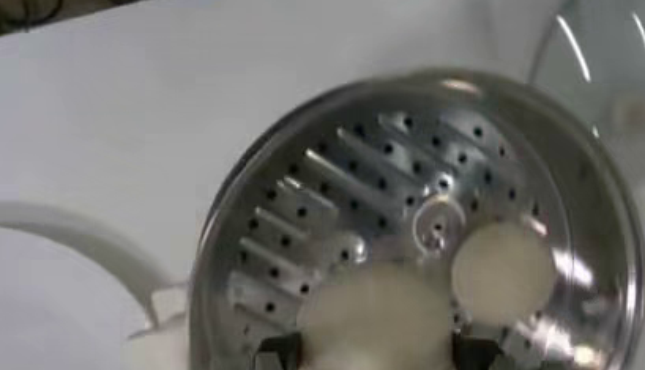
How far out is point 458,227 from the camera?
376mm

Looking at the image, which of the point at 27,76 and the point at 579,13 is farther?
the point at 579,13

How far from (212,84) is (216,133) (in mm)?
44

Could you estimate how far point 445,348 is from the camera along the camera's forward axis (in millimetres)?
223

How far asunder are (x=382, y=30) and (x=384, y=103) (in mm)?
172

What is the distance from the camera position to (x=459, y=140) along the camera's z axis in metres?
0.371

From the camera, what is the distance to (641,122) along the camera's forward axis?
512 millimetres

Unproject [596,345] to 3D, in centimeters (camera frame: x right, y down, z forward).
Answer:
(19.8, 11.6, 35.3)

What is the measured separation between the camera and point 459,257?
0.364 metres

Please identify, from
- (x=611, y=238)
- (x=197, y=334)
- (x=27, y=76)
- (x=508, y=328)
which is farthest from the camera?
(x=27, y=76)

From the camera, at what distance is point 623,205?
320 millimetres

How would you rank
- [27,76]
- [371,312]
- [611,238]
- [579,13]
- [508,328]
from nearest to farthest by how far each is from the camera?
[371,312], [611,238], [508,328], [27,76], [579,13]

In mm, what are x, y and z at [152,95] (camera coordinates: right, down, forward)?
(-149, -78, 472)

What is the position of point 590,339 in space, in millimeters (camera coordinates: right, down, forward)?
(197, 113, 359)

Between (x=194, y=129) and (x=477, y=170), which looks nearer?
(x=477, y=170)

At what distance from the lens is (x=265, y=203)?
34.9 cm

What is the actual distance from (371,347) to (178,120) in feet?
1.061

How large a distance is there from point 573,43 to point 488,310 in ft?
1.094

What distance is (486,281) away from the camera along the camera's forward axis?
345 millimetres

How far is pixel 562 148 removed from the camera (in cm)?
33.7

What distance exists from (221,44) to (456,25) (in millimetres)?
227

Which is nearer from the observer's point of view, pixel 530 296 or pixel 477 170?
pixel 530 296

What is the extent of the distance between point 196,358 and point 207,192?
0.746 ft
